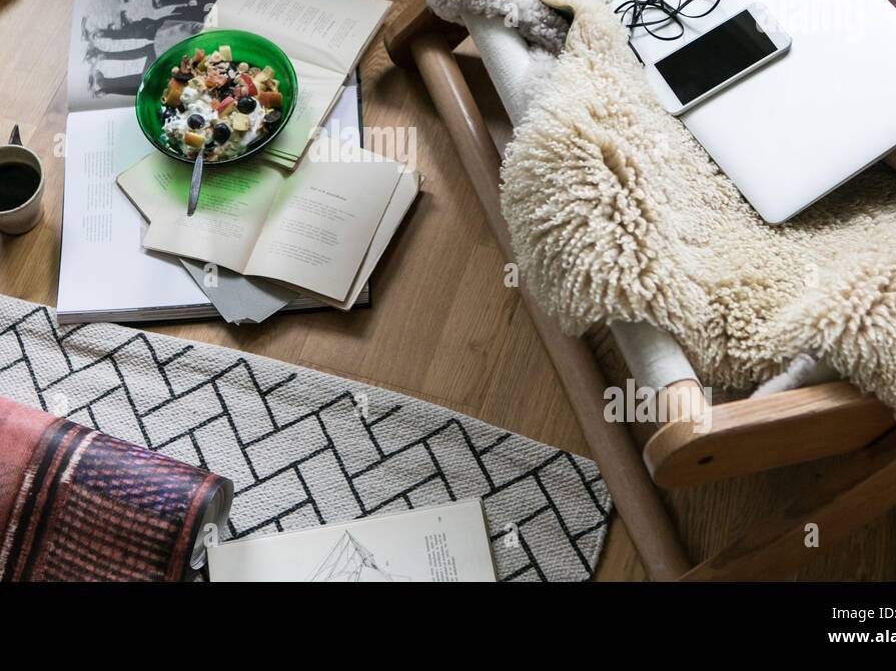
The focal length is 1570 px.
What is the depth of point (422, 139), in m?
1.968
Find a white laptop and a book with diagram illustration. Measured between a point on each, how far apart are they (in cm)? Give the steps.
White laptop: pixel (817, 75), depth ~ 155.8 cm
Book with diagram illustration: pixel (367, 550), depth ~ 170.8 cm
Gap in the image plane ~ 67.2 cm
Depth gap = 170.8 - 155.8 = 15.0 cm
Distance = sqrt(gap in the image plane**2 + depth gap**2) = sqrt(67.2**2 + 15.0**2) = 68.9 cm
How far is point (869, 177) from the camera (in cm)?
156.8
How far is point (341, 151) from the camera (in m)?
1.928
